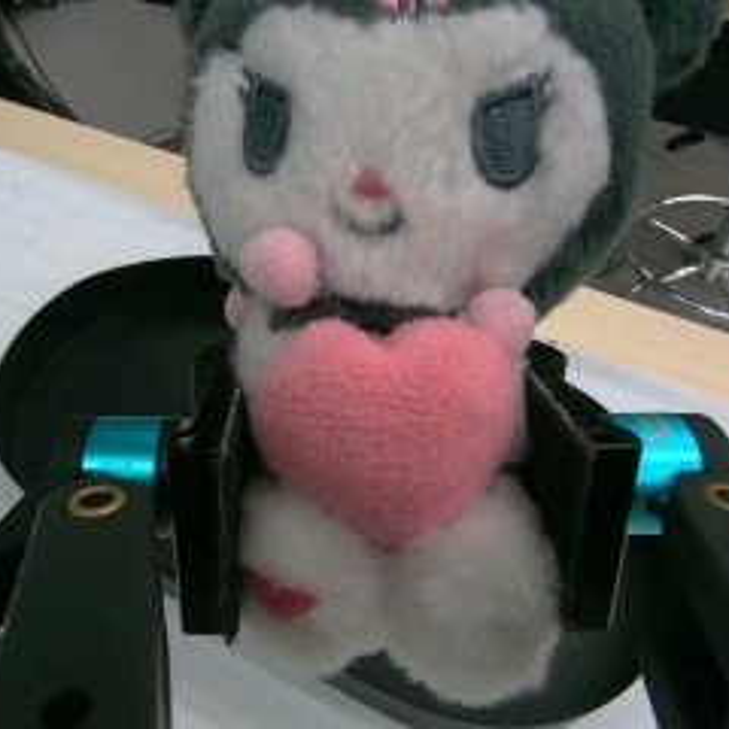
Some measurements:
How should the pink heart at (381, 417) be displaced, using the camera's left/right, up/down and forward/back directions, so that it sits where the little plush toy at (417, 129) is? Give it in cm. Count left and up and forward as positive.
=> -0.3, +2.8, -0.1
Does the width of the pink heart fall short of 1 centimeter?
=> no
